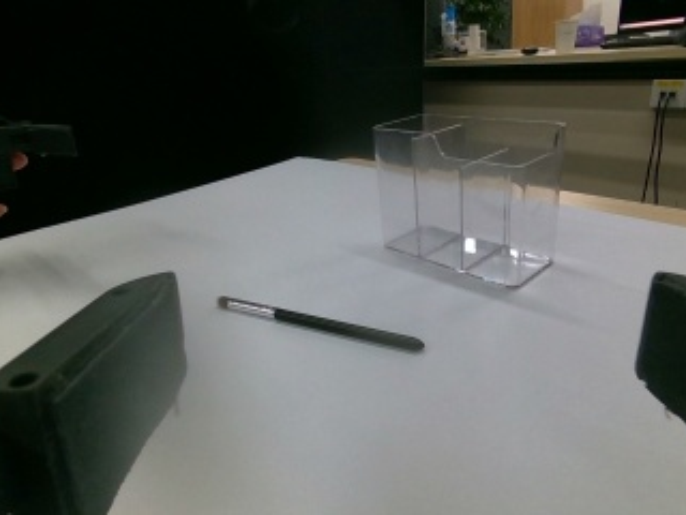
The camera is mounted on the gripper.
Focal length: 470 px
> Distance between the thin black brush at pixel (322, 322) and pixel (401, 213) please
12 cm
> How much distance lies between pixel (335, 219) and pixel (657, 37), point to point?
140 cm
> Can you tell how far the thin black brush at pixel (322, 322) is from the camera?
29 cm
> How much depth separates pixel (556, 155) from pixel (181, 170)?
69 cm
> Checking: how far is pixel (657, 37) from my camera right now?
131 cm
> Is pixel (95, 344) nearer to the point the photo was taken from than pixel (541, 157)?
Yep
